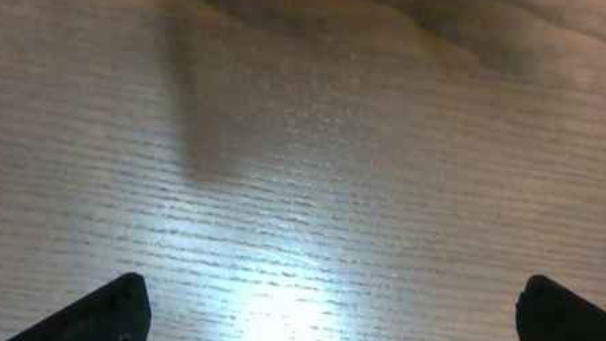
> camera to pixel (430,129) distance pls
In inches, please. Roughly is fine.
Roughly 6 in.
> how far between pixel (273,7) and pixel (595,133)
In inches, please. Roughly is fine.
Roughly 5 in.
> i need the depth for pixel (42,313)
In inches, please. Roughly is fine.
Roughly 7 in.
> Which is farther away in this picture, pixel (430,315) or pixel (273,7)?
Pixel (430,315).
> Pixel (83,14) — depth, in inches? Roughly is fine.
Roughly 6 in.
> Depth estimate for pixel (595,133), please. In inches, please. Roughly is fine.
Roughly 6 in.
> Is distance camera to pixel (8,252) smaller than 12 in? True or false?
True.
